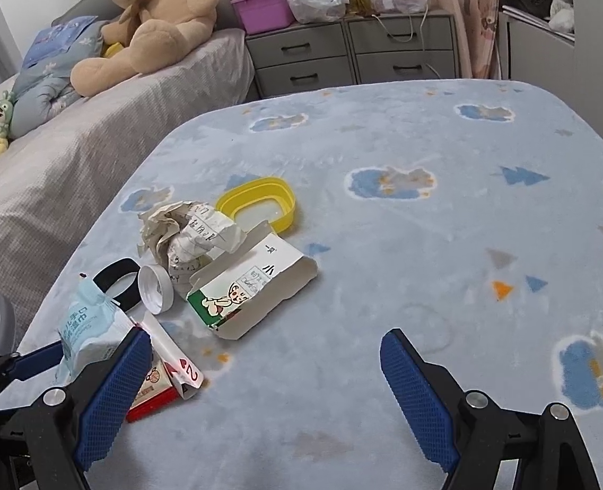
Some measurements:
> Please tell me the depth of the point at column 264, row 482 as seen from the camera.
The point at column 264, row 482 appears at a camera distance of 14.1 cm.
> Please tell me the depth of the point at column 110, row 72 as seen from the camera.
The point at column 110, row 72 appears at a camera distance of 98.6 cm.
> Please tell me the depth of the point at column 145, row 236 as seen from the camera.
The point at column 145, row 236 appears at a camera distance of 22.4 cm.
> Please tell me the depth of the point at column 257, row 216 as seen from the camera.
The point at column 257, row 216 appears at a camera distance of 30.2 cm.
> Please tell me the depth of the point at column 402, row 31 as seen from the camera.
The point at column 402, row 31 appears at a camera distance of 109.2 cm.
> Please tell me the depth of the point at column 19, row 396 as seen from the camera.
The point at column 19, row 396 appears at a camera distance of 19.3 cm.
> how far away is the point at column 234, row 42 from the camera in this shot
From the lens, the point at column 234, row 42 is about 118.1 cm away.
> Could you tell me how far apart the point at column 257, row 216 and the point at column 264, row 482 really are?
Straight-line distance, the point at column 257, row 216 to the point at column 264, row 482: 22.5 cm.
